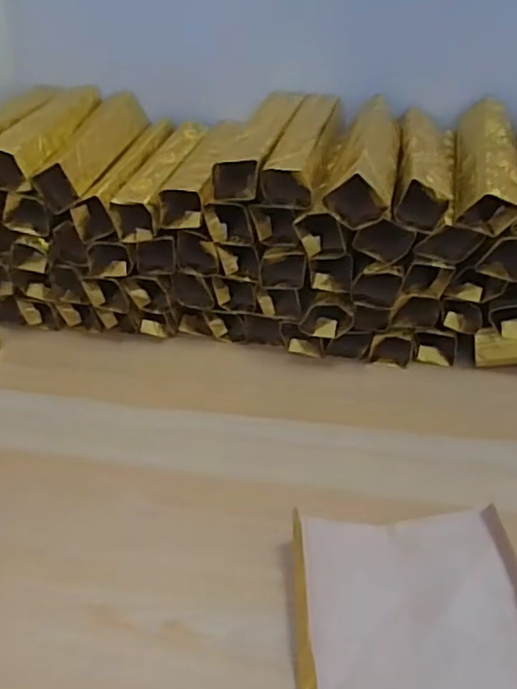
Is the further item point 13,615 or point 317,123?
point 317,123

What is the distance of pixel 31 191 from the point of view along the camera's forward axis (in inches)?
16.88

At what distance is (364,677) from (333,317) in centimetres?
22.3

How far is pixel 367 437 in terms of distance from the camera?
0.410 m

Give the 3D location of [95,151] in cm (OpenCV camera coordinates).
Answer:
(-11.5, -13.6, 44.7)

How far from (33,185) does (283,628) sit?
12.38 inches

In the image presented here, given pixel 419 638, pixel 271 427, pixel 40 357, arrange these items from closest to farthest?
pixel 419 638, pixel 271 427, pixel 40 357

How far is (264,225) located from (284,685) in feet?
0.877

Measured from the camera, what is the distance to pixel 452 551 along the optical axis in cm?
32.4

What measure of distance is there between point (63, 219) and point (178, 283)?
9.1cm

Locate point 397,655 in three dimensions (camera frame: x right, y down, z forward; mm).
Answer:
(63, 141, 293)

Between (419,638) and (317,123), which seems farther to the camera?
(317,123)

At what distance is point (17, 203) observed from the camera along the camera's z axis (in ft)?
1.427

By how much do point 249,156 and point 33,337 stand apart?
223mm

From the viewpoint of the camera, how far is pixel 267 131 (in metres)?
0.423

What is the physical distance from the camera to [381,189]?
37.3 centimetres

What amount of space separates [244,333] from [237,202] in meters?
0.107

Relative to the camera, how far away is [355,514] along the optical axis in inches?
13.86

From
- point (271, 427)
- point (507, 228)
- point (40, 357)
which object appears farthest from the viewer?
point (40, 357)

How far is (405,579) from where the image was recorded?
0.318 m

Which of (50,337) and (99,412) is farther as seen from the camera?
(50,337)

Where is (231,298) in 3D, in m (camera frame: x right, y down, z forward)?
(-0.020, -0.033, 0.458)

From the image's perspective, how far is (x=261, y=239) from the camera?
42.1 cm
